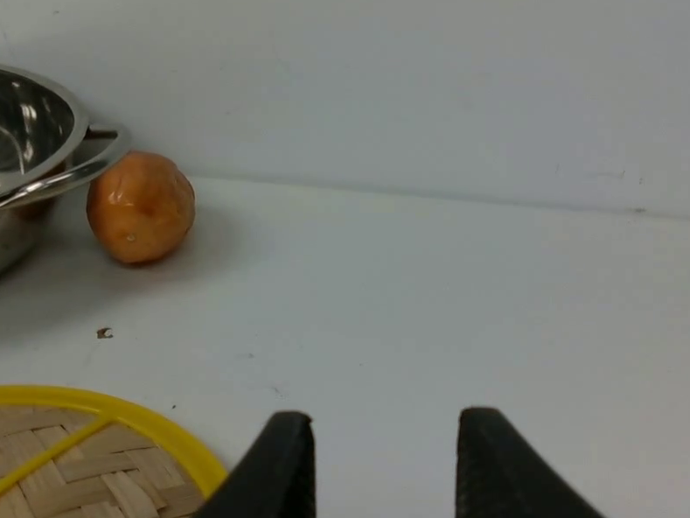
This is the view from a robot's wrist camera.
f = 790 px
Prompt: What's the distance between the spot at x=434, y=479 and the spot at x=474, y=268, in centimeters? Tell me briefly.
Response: I get 19.5 cm.

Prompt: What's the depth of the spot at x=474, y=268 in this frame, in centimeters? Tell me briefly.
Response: Somewhere near 51.5 cm.

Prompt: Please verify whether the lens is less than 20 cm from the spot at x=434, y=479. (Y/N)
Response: N

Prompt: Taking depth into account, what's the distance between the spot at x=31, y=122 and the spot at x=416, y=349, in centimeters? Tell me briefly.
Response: The distance is about 32.1 cm.

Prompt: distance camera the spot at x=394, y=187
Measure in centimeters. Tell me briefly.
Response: Looks like 61.8 cm.

